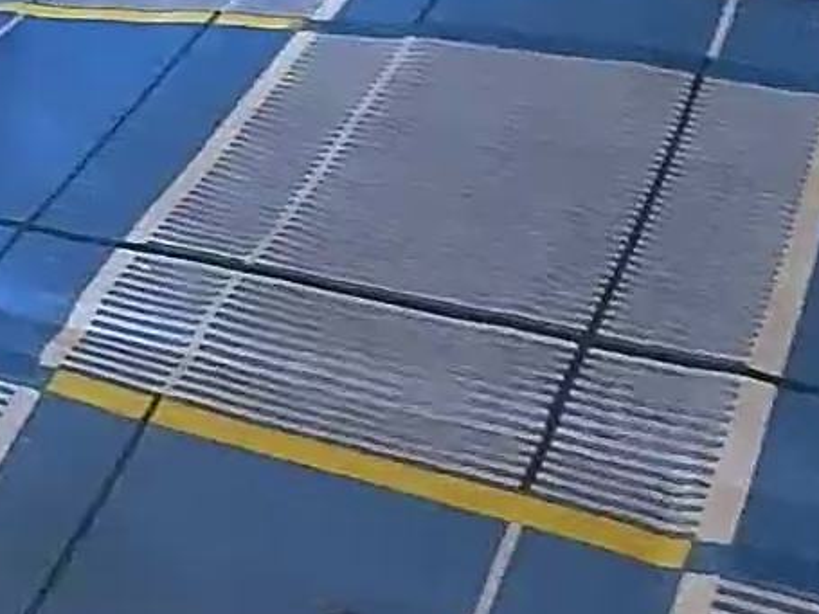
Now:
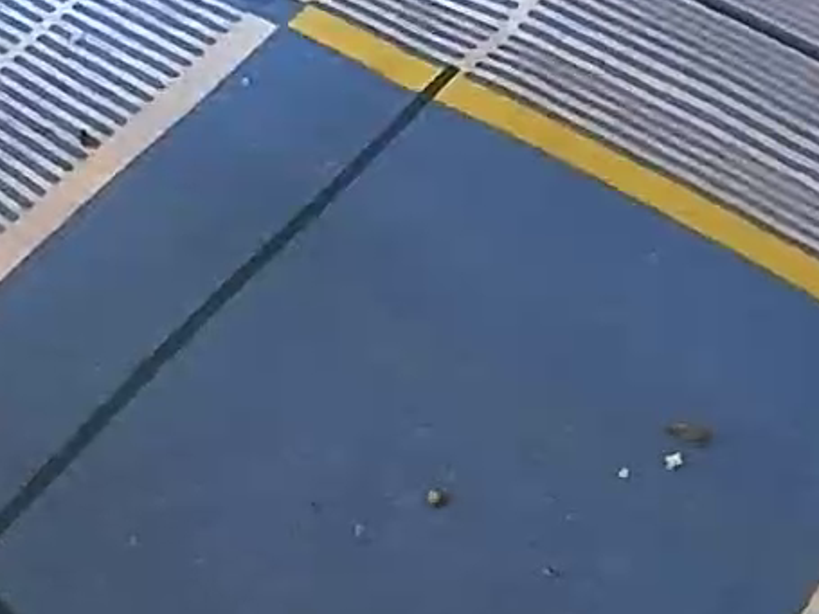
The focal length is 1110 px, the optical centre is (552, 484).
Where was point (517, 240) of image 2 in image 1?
[216, 512]
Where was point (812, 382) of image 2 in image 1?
[420, 555]
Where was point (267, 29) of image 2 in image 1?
[34, 396]
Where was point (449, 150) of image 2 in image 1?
[165, 459]
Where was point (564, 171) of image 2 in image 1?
[240, 453]
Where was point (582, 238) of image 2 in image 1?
[257, 498]
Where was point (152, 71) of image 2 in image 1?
out of view
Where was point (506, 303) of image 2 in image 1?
[215, 558]
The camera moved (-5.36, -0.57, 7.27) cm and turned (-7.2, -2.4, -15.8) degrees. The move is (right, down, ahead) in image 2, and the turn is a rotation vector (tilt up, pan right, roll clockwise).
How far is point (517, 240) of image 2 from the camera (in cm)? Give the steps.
Match in image 1: (216, 512)
Lens distortion: too large to triangulate
Estimated depth ≈ 16.3 cm
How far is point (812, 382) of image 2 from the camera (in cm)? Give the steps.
Match in image 1: (420, 555)
Lens distortion: small
Without the rotation = (420, 555) rotated by (7.2, 2.4, 15.8) degrees = (471, 385)
Shift in x = 471 − 812 = -341 px
Pixels from centre = 471 − 552 = -81 px
Depth = (focal length × move right − pixels from centre × move ahead) ÷ shift = (1110 × (-5.36) − (-81) × 7.27) ÷ (-341) = (-5949.6 − (-588.87)) ÷ (-341) = -5360.73 ÷ (-341) = 15.7 cm
